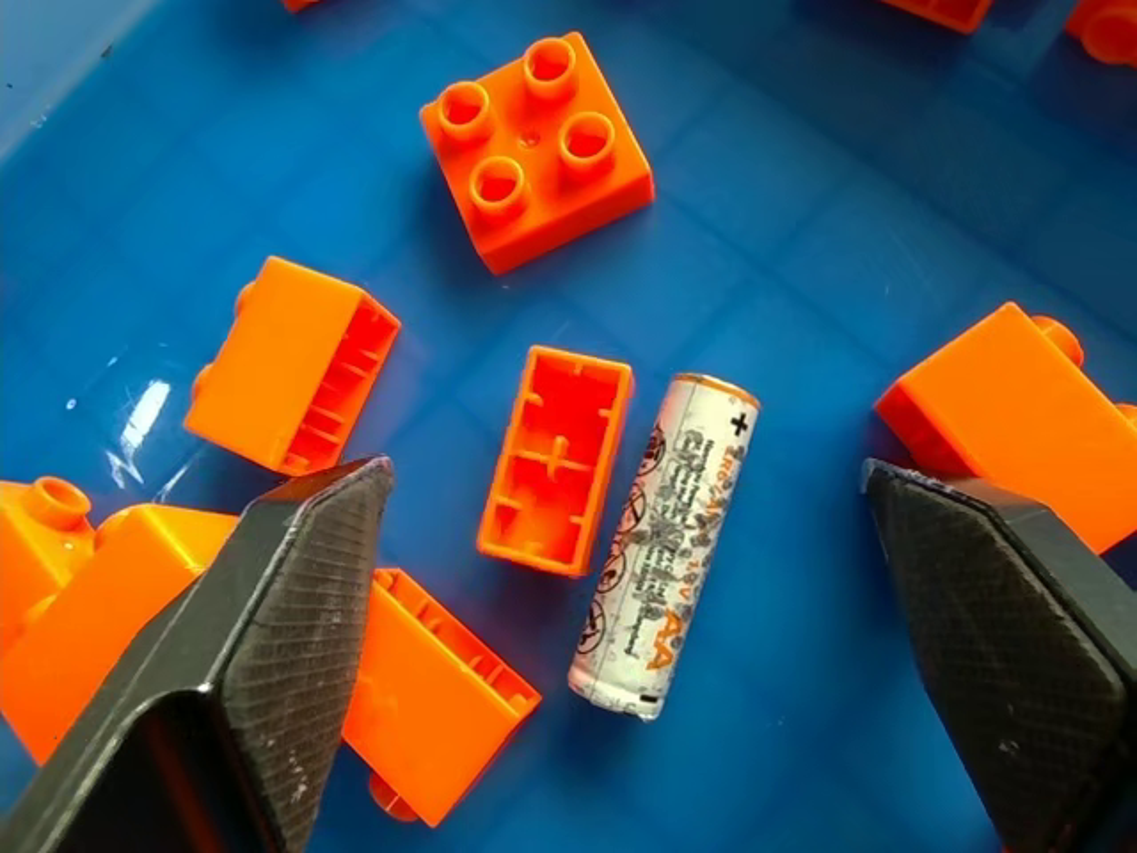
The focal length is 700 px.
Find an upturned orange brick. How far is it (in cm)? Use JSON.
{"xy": [555, 461], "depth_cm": 10.5}
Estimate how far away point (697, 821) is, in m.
0.099
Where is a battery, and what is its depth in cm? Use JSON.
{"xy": [668, 541], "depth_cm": 9.4}
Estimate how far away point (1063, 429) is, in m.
0.089
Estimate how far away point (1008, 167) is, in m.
0.114
